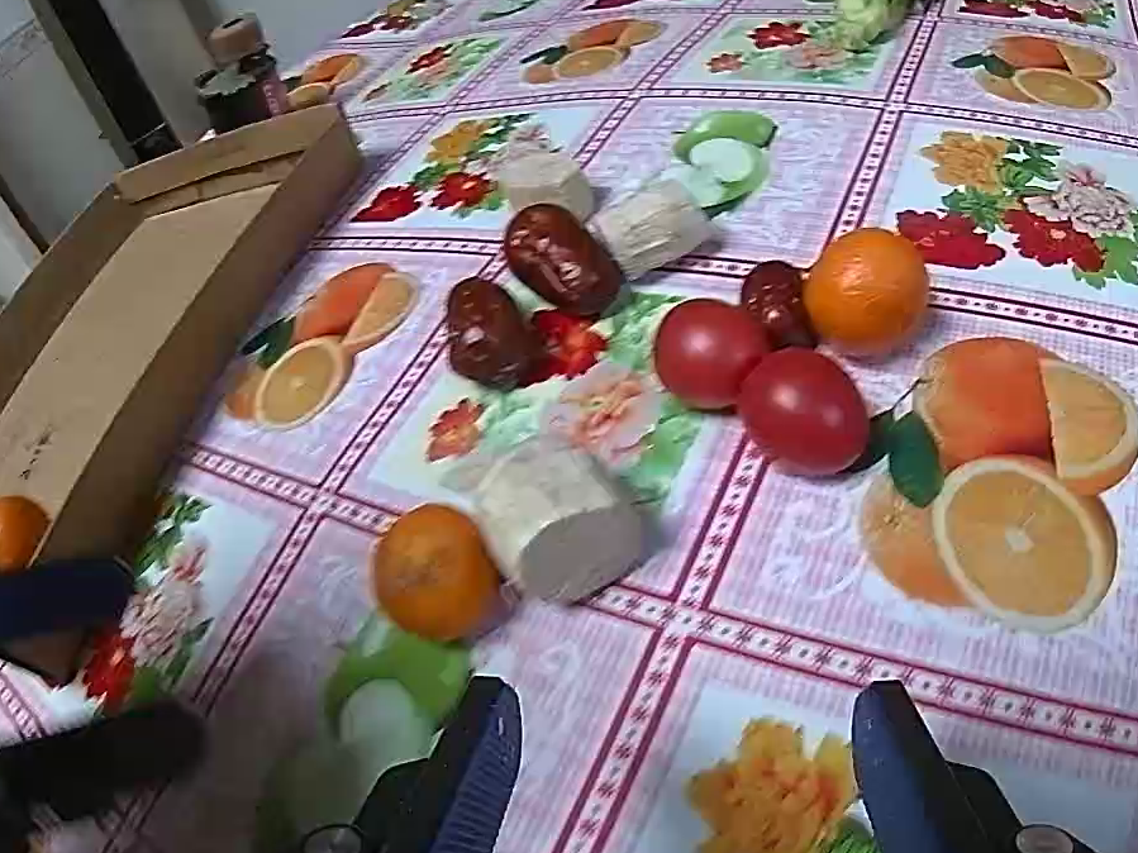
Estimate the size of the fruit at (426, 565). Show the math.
Physical size ≈ 3.3 cm
Edge pixels: (404, 514), (459, 639)
Apparent size = √((459 − 404)² + (639 − 514)²) = 137 px
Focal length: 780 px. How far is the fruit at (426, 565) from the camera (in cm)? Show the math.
Depth = focal length × physical size ÷ apparent size = 780 × 3.3 ÷ 137 = 18.8 cm
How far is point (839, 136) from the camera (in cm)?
28.8
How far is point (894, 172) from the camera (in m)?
0.268
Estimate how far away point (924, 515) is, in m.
0.184
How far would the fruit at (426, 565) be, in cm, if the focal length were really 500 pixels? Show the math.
Depth = focal length × physical size ÷ apparent size = 500 × 3.3 ÷ 137 = 12.0 cm
